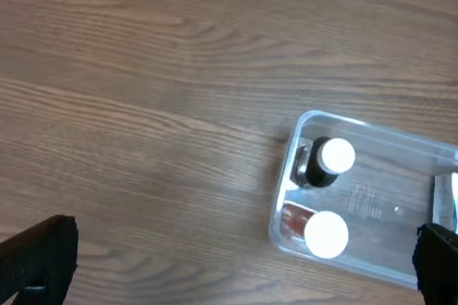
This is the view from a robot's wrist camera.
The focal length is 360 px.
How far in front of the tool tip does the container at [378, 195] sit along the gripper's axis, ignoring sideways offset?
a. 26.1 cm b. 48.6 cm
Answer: a
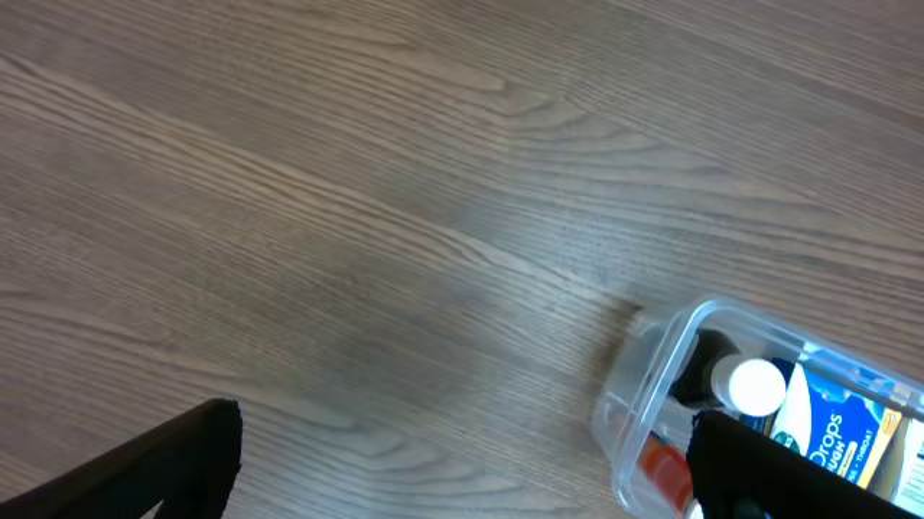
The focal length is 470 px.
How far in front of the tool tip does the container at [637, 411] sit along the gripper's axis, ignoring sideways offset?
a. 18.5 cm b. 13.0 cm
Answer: b
